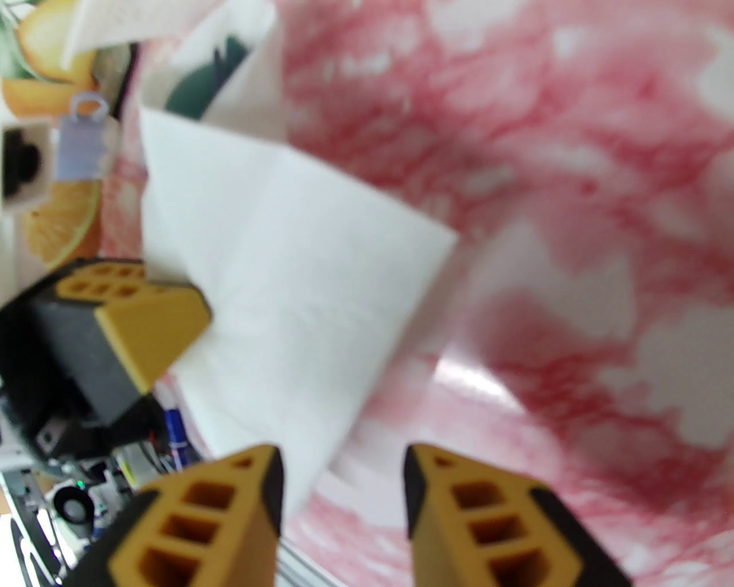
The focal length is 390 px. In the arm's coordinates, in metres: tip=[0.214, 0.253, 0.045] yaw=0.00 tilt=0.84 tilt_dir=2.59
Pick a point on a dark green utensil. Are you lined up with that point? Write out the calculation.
Dark green utensil: at (192, 94)
Going straight down, the gripper lands at: (445, 409)
Offset right in the picture ≈ -0.069 m
Offset up in the picture ≈ 0.114 m
Picture right, in the arm's axes = (cos(yaw), sin(yaw)) = (cos(0.00), sin(0.00)) = (1.000, 0.000)
Picture up, in the arm's axes = (-sin(yaw), cos(yaw)) = (0.000, 1.000)
Move = offset right · picture right + offset up · picture up = -0.069 · (1.000, 0.000) + 0.114 · (0.000, 1.000) = (-0.069, 0.114) m
New position = tip + move = (0.214, 0.253) + (-0.069, 0.114) = (0.145, 0.367) m
Distance to move = √((-0.069)² + 0.114²) = 0.133 m
Lined up (within 0.02 m)? 0.133 ≥ 0.02, so no
